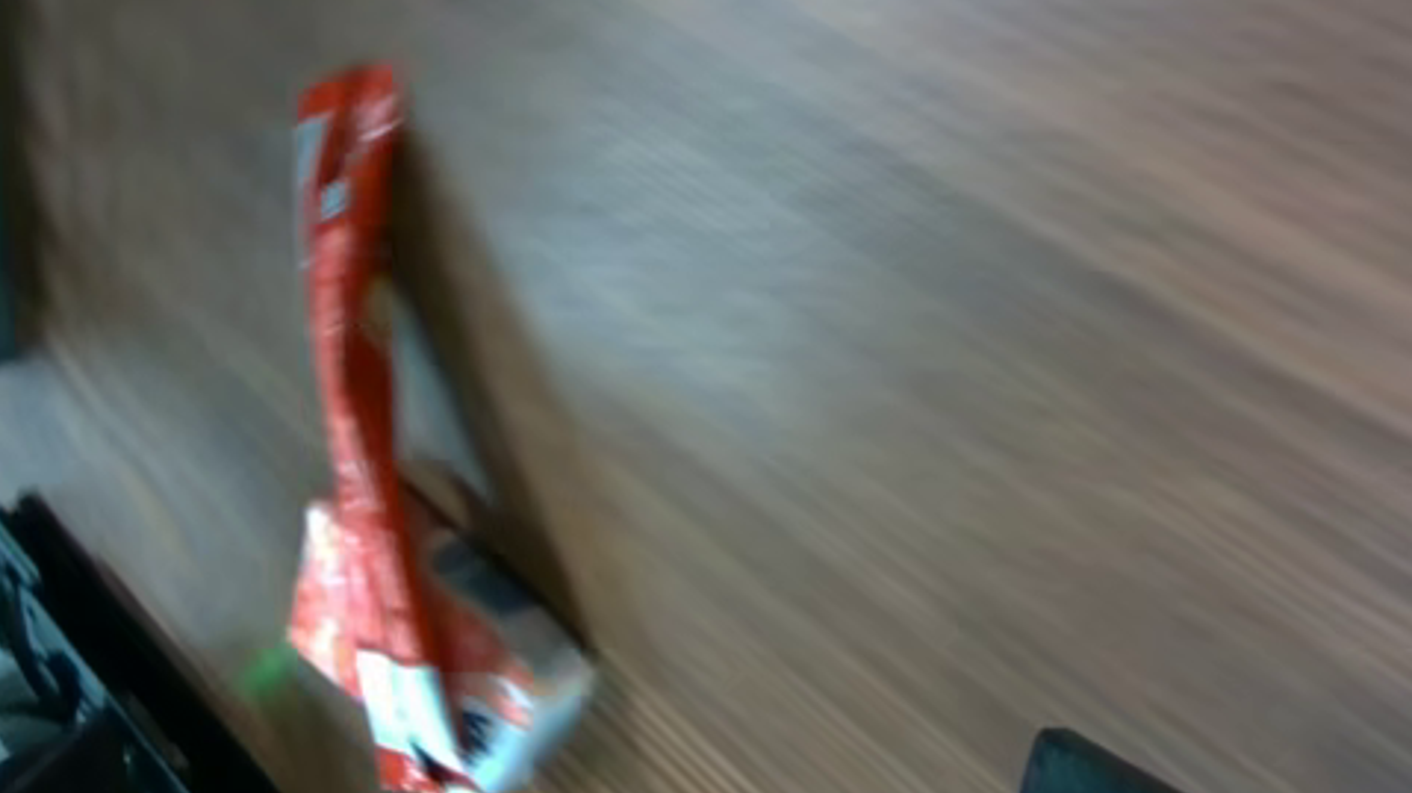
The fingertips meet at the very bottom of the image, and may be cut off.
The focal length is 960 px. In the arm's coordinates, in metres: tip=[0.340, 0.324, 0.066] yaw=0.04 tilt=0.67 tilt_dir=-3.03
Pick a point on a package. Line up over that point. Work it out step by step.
Package: pixel (425, 632)
Where the gripper would land: (886, 464)
Gap right in the picture: about -0.075 m
Gap up in the picture: about -0.052 m
Picture right, in the arm's axes = (cos(yaw), sin(yaw)) = (cos(0.04), sin(0.04)) = (0.999, 0.040)
Picture up, in the arm's axes = (-sin(yaw), cos(yaw)) = (-0.040, 0.999)
Move = gap right * picture right + gap up * picture up = -0.075 * (0.999, 0.040) + (-0.052) * (-0.040, 0.999) = (-0.073, -0.055) m
Goal = tip + move = (0.340, 0.324) + (-0.073, -0.055) = (0.267, 0.269) m
Length of the move = sqrt((-0.073)^2 + (-0.055)^2) = 0.091 m
Lined up already (within 0.02 m)? 0.091 >= 0.02, so no
